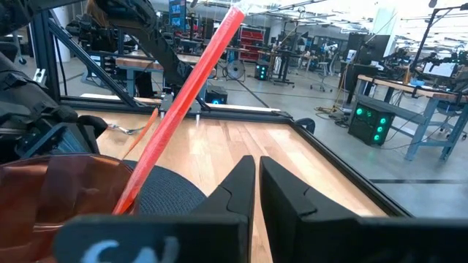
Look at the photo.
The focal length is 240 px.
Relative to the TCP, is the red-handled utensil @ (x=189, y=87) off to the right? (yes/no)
no
